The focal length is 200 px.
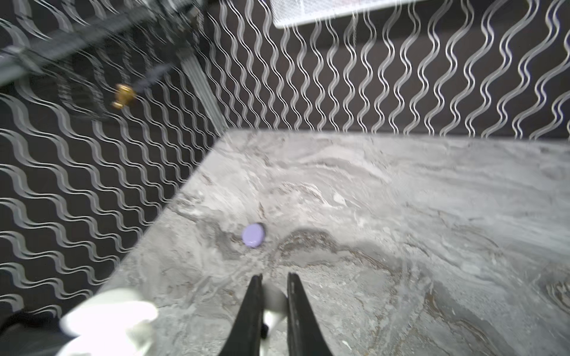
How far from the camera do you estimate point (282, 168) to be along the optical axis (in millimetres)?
569

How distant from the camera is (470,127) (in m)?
0.494

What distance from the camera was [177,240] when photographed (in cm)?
49.6

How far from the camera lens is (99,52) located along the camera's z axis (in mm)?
457

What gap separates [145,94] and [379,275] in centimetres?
69.4

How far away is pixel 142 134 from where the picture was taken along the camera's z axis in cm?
56.6

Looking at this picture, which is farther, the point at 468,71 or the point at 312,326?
the point at 468,71

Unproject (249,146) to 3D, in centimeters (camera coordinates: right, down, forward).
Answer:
(-8.5, -8.6, 67.8)

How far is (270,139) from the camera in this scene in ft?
2.207

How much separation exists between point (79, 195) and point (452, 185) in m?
0.816

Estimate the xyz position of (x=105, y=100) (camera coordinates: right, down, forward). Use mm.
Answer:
(-407, -164, 479)

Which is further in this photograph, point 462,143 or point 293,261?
point 462,143

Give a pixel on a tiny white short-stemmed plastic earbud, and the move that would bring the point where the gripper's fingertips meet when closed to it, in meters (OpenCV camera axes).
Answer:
(274, 303), offset (0.001, 0.002, -0.009)

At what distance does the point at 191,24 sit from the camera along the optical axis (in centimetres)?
51.8

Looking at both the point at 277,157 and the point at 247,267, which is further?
the point at 277,157

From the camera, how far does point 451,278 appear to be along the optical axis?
1.027ft

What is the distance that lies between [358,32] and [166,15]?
0.514 metres

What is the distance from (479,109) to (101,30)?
0.875 meters
